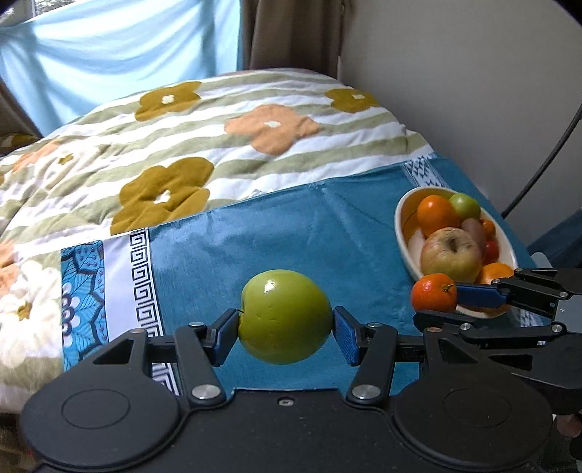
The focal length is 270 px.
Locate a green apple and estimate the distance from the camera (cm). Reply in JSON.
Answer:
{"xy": [284, 316], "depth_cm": 12.8}

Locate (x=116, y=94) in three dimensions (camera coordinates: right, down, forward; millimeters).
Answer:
(-899, -831, 1044)

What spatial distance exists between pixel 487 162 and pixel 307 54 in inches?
42.46

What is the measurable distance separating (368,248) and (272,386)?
0.19 m

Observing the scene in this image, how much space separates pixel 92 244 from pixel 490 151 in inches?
44.01

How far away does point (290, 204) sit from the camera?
0.35 meters

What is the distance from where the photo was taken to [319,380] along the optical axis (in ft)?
0.75

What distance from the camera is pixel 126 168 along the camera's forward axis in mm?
670

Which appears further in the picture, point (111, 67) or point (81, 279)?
point (111, 67)

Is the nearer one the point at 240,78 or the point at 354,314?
the point at 354,314

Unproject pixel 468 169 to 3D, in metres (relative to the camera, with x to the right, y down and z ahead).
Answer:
(0.698, -0.317, 0.839)

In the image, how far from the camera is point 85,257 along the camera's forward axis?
0.27m

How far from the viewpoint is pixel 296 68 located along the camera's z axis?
3.809ft

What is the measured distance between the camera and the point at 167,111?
2.738ft

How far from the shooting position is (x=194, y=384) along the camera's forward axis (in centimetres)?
6.5

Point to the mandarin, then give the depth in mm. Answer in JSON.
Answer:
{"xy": [434, 293], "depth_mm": 176}

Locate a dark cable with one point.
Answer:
(546, 160)

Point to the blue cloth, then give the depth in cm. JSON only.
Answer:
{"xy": [291, 233], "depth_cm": 32.3}

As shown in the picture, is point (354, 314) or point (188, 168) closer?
point (354, 314)

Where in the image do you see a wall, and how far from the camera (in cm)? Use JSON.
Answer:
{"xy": [455, 91], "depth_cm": 73.2}

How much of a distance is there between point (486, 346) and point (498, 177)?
0.94 meters

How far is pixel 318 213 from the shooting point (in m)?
0.34
